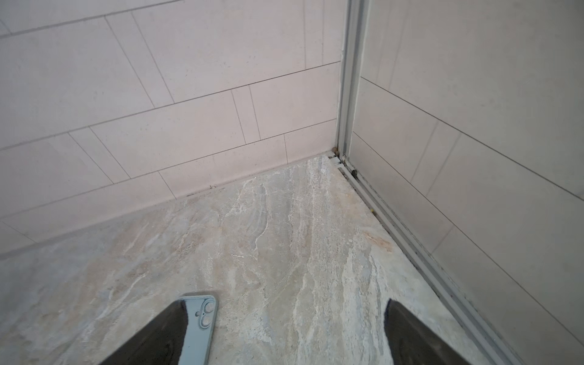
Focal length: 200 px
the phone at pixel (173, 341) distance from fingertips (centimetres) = 4.4
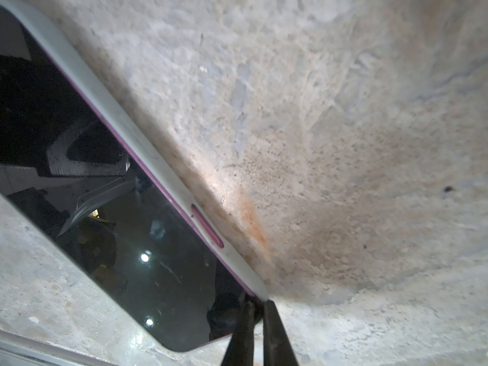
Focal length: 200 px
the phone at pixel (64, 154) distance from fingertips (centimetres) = 10.3
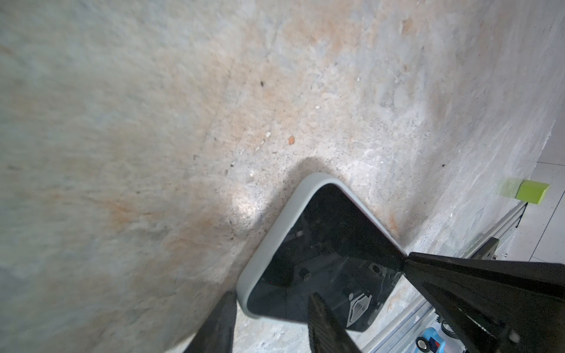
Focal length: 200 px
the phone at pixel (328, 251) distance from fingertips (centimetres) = 3.9
